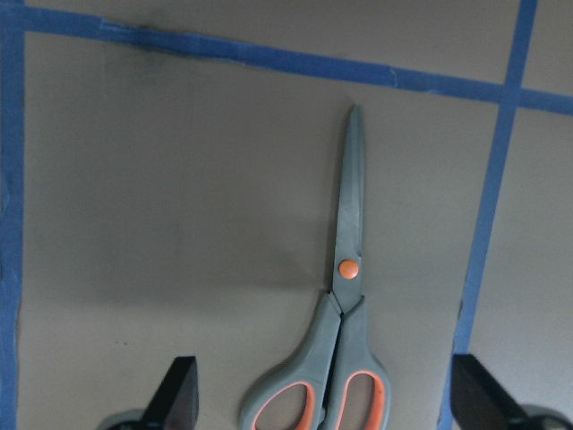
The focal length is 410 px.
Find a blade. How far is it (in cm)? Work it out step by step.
Pixel: (346, 290)
Edge pixels: (346, 311), (350, 115)
Size in the image = sqrt((350 - 346)^2 + (311 - 115)^2) = 196 px
Real size: about 10.2 cm
Distance = focal length * real size / size in the image = 410 * 10.2 / 196 = 21.3 cm
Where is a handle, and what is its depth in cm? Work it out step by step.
Pixel: (354, 360)
Edge pixels: (335, 361), (385, 372)
Size in the image = sqrt((385 - 335)^2 + (372 - 361)^2) = 51 px
Real size: about 2.9 cm
Distance = focal length * real size / size in the image = 410 * 2.9 / 51 = 23.3 cm
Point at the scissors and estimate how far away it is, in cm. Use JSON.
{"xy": [335, 354], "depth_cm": 22.7}
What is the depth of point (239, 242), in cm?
20.8
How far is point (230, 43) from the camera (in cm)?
19.1
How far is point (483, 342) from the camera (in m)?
0.240
